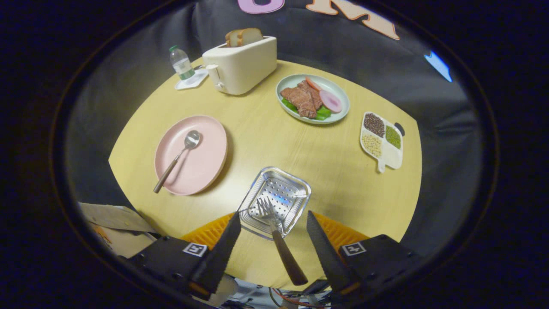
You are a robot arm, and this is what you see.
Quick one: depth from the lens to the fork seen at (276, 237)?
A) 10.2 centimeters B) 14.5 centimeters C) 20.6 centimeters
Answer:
B)
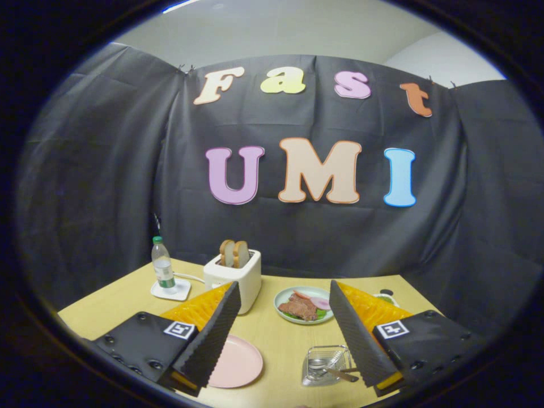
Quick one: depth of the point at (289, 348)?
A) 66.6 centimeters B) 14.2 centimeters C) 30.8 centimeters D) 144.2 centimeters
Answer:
C)
